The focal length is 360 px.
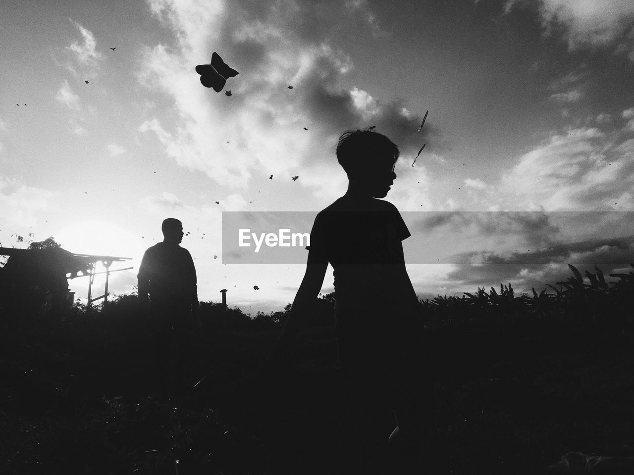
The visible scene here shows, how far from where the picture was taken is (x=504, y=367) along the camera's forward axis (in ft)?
16.9

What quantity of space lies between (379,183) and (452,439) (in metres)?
2.57

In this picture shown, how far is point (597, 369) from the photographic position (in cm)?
445

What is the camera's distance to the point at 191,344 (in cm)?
545

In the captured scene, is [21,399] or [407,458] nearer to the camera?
[407,458]

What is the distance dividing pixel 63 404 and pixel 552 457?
5436mm

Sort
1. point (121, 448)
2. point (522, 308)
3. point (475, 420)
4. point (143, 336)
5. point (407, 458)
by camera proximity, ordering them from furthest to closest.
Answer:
point (143, 336) → point (522, 308) → point (475, 420) → point (121, 448) → point (407, 458)

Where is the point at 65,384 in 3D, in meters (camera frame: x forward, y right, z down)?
(5.70, -3.96, 2.31)

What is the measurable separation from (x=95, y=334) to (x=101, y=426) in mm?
9310

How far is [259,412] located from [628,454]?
3.47 metres

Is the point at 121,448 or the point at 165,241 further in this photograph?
the point at 165,241

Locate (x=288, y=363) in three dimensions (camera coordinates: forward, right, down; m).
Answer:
(1.66, -0.13, 0.58)

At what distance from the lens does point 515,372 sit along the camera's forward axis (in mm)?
4965

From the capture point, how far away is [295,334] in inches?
69.2

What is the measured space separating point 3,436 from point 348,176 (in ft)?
12.0

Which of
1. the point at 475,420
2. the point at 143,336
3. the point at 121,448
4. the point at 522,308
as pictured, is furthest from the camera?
the point at 143,336

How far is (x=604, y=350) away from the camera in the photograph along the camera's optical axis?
17.1ft

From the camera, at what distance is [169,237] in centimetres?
529

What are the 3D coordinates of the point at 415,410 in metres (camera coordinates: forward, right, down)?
(1.85, 0.50, 0.88)

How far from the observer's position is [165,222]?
528 cm

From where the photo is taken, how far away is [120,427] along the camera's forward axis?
3.17m

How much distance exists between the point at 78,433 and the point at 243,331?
13.5 m
